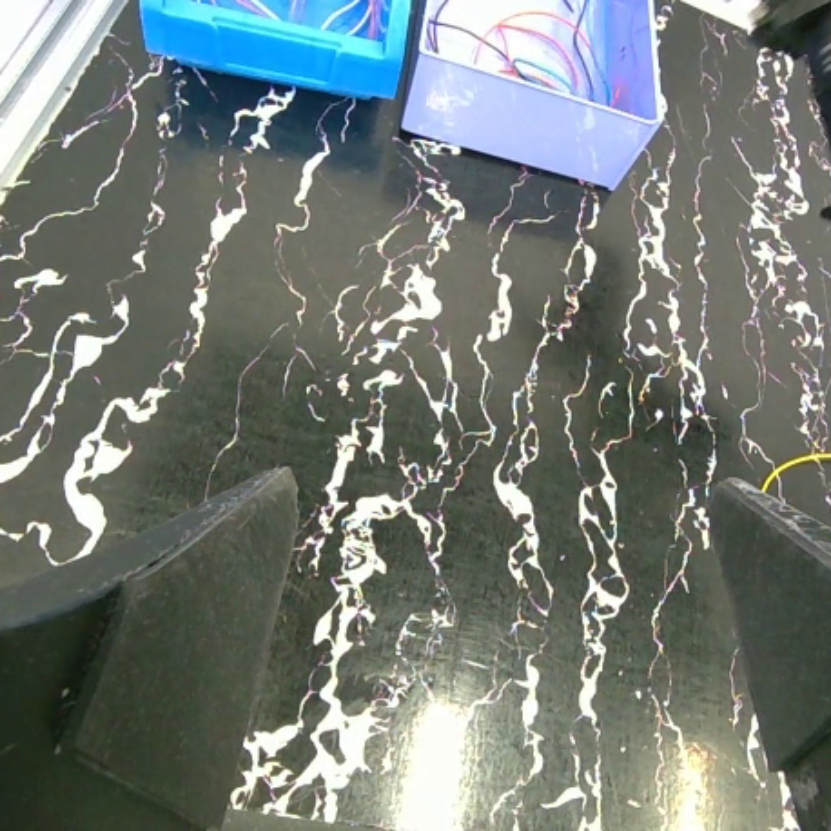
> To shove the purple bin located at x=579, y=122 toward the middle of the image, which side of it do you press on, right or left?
right
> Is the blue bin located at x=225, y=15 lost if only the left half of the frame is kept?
no
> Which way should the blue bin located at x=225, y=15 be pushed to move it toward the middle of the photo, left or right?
right
